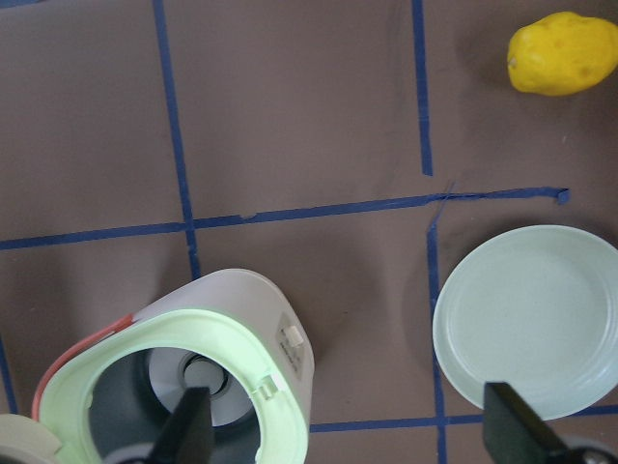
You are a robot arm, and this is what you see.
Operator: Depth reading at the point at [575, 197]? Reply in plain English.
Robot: Roughly 42.4 centimetres from the viewpoint.
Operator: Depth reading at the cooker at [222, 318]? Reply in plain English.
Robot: Roughly 30.1 centimetres from the viewpoint.
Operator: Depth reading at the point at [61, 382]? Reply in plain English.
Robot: Roughly 30.2 centimetres from the viewpoint.
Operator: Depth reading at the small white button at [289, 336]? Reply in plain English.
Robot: Roughly 37.7 centimetres from the viewpoint.
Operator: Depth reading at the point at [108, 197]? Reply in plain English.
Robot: Roughly 46.4 centimetres from the viewpoint.
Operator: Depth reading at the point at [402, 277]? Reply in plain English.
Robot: Roughly 45.1 centimetres from the viewpoint.
